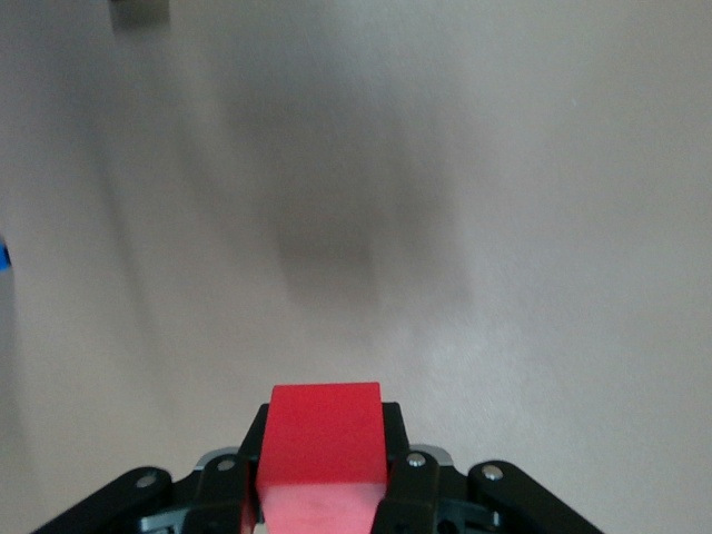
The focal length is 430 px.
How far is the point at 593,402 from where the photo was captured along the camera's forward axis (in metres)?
0.237

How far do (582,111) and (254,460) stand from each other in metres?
0.221

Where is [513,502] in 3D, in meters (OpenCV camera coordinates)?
(0.035, 0.053, 0.096)

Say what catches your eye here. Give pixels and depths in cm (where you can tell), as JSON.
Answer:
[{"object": "red cube", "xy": [324, 433], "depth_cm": 12.4}, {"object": "small dark block", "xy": [138, 12]}]

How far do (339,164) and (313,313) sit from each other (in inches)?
3.39

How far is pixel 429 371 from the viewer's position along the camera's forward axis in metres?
0.246

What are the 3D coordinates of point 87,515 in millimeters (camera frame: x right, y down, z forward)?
(-60, 55, 95)

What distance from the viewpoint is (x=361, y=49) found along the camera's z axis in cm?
22.9

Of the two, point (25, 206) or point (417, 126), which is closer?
point (417, 126)

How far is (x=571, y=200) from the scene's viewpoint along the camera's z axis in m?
0.225

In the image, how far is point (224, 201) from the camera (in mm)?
249

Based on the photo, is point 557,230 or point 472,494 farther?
point 557,230

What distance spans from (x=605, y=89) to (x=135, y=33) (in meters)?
0.257

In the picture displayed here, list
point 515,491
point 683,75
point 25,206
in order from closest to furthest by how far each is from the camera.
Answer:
1. point 515,491
2. point 683,75
3. point 25,206

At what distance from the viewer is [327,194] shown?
0.791 feet

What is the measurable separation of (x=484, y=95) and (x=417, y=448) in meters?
0.180

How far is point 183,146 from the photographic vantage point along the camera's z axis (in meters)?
0.248

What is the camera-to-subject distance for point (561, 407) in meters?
0.240
